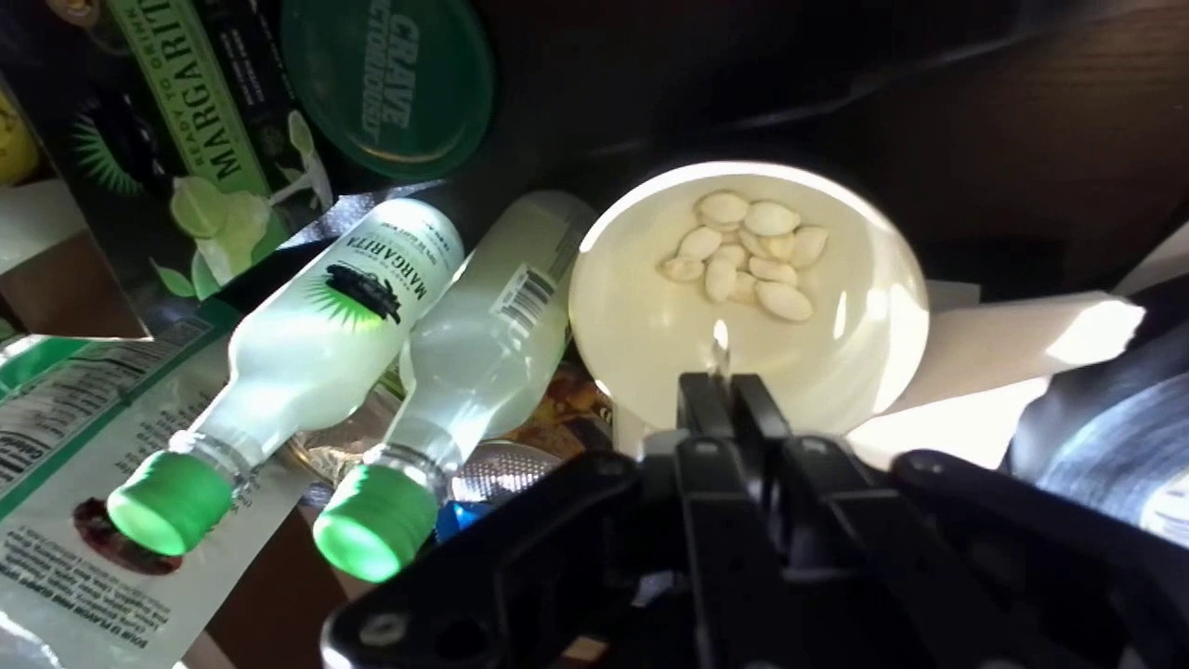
- If I flick the white bowl near (836, 360) sideways toward whichever left-or-right border of the image is farthest, does it go right or left?
- left
- Would the white bowl near (836, 360) mostly fit inside a crop of the image's left half?
- no
